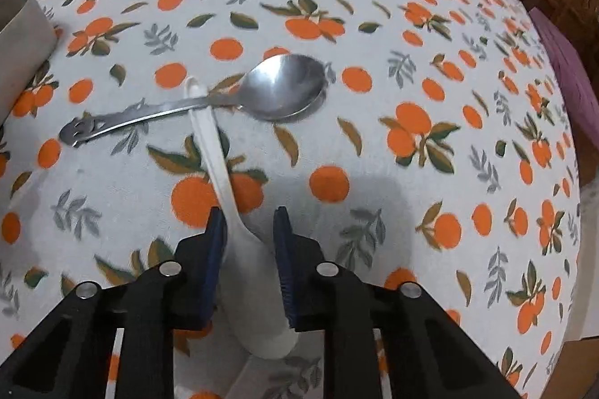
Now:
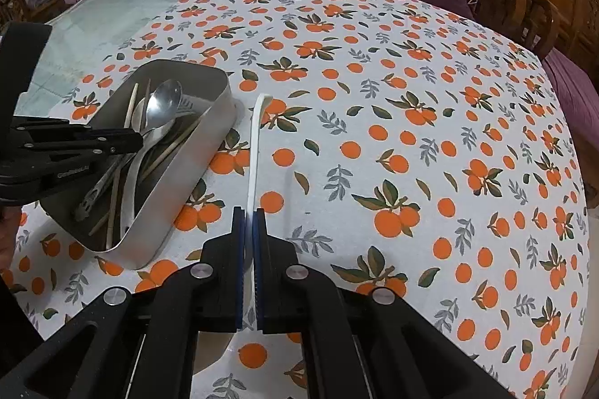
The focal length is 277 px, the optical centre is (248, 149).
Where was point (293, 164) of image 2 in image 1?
[87, 100]
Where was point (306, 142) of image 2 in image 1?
[113, 69]
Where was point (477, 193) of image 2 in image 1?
[403, 161]
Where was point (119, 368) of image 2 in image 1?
on the gripper
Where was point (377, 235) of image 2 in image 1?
[170, 219]
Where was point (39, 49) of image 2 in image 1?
moved
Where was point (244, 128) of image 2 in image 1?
[58, 57]
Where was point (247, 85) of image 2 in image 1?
[85, 7]
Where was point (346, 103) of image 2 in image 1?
[192, 12]
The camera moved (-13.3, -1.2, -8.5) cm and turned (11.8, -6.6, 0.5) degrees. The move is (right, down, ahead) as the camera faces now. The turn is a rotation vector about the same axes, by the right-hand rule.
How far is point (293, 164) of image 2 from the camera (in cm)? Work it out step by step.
Match in image 1: (87, 100)
Lens distortion: too large to triangulate
Depth by eye: about 26.1 cm
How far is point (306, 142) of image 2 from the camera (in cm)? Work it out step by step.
Match in image 1: (113, 69)
Lens distortion: too large to triangulate
Depth by eye: about 27.5 cm
